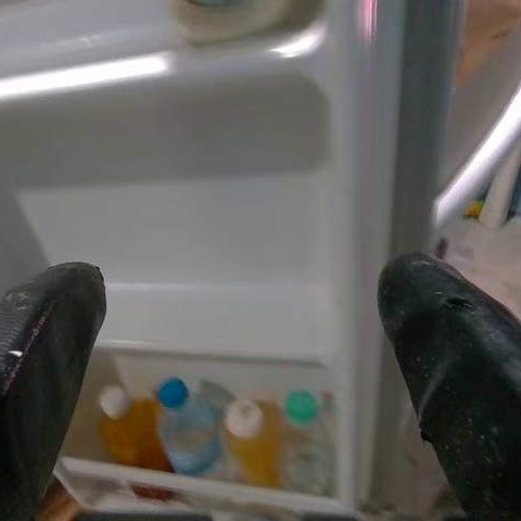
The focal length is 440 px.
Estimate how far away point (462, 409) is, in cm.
7.0
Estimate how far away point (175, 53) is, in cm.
22.9
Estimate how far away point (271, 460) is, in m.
0.494
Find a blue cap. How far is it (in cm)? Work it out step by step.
Pixel: (173, 393)
Edge pixels: (160, 401), (185, 384)
Apparent span = √((185 − 160)² + (401 − 384)²) = 30 px
Real span ≈ 3.3 cm
Distance = focal length × real span ÷ apparent span = 440 × 3.3 ÷ 30 = 48.4 cm
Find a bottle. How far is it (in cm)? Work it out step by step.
Pixel: (250, 420)
Edge pixels: (227, 443), (277, 443)
Apparent span = 277 − 227 = 50 px
Real span ≈ 5.7 cm
Distance = focal length × real span ÷ apparent span = 440 × 5.7 ÷ 50 = 50.2 cm
